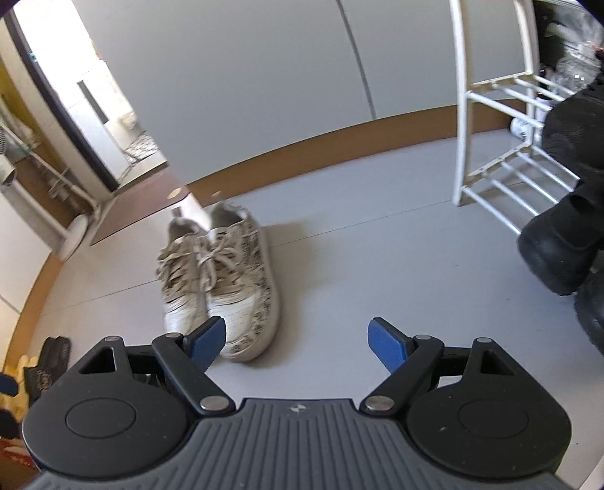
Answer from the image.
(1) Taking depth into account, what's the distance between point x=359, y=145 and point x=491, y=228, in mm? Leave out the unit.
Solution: 353
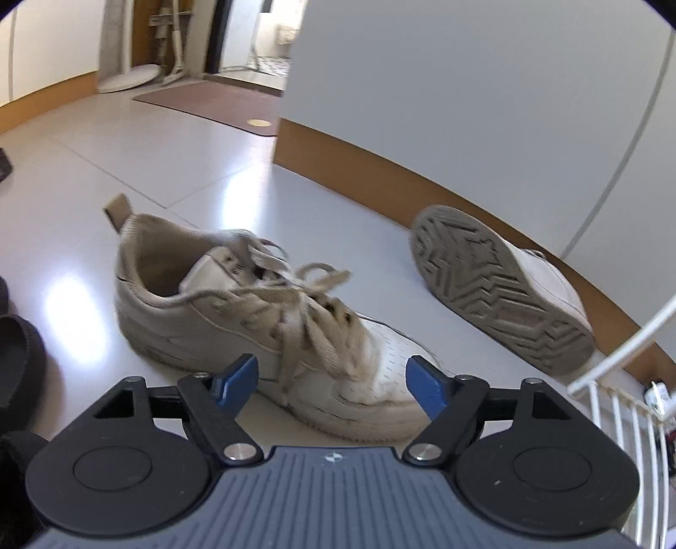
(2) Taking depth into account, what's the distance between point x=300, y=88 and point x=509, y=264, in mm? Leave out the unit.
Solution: 381
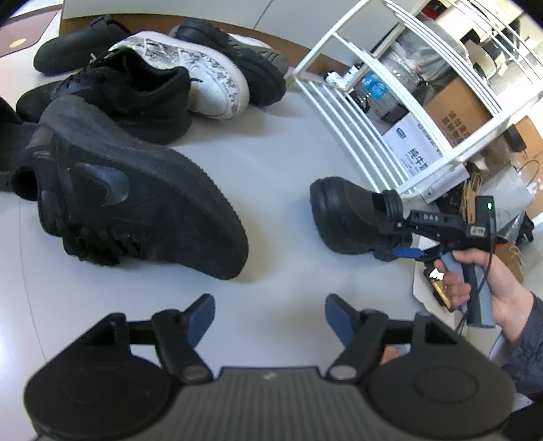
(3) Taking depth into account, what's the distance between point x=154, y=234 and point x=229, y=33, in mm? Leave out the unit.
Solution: 621
